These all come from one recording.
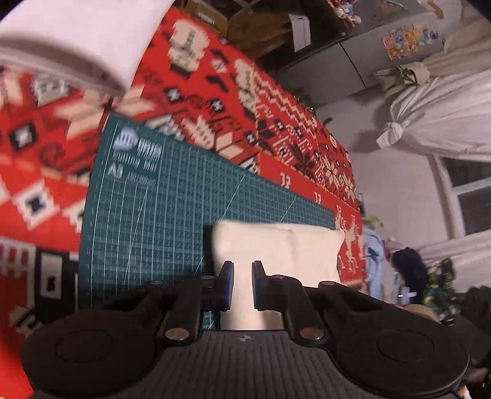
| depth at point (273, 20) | 44 inches |
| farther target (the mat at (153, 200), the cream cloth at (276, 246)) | the cream cloth |
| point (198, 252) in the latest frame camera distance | 8 inches |
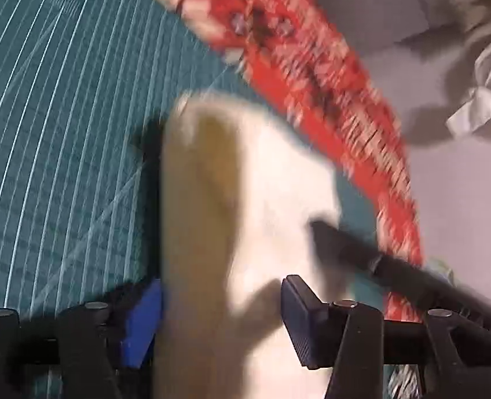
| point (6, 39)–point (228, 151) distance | 4 inches |
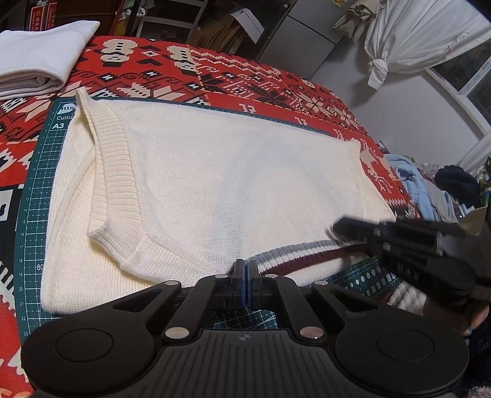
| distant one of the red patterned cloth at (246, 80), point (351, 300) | the red patterned cloth at (246, 80) |
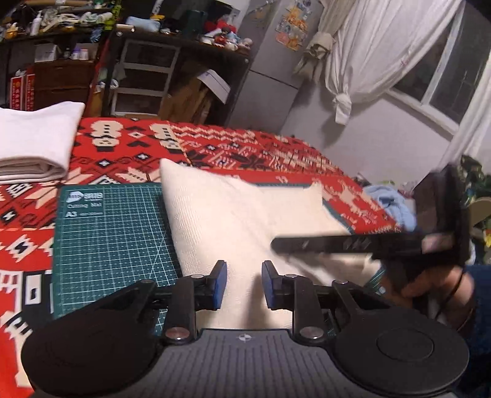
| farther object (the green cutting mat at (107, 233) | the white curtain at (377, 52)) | the white curtain |
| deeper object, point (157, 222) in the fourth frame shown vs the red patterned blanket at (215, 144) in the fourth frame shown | the red patterned blanket at (215, 144) in the fourth frame shown |
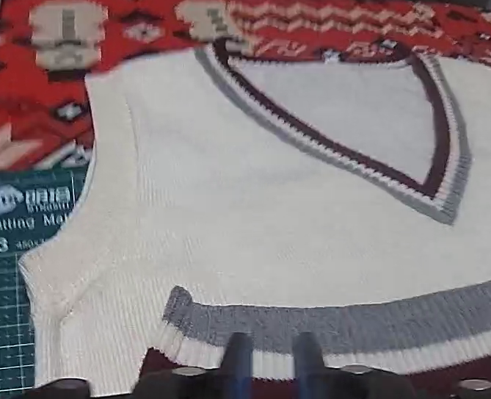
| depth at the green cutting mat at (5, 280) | 9 inches |
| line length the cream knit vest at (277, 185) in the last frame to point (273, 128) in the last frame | 2 inches |
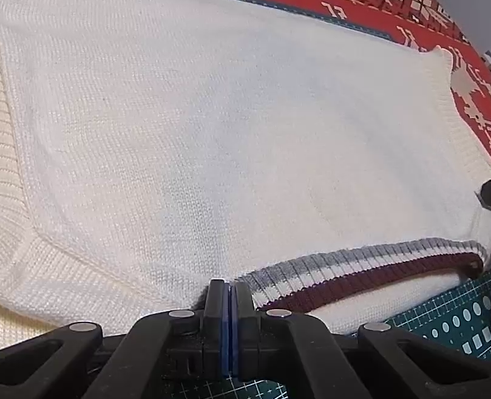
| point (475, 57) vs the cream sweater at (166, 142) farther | point (475, 57) |
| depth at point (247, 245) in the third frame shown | 7 inches |
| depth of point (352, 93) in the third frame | 54 inches |
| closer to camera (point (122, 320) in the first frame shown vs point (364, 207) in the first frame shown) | point (122, 320) in the first frame shown |
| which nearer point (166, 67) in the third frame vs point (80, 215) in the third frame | point (80, 215) in the third frame |
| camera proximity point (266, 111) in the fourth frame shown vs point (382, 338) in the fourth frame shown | point (382, 338) in the fourth frame shown |
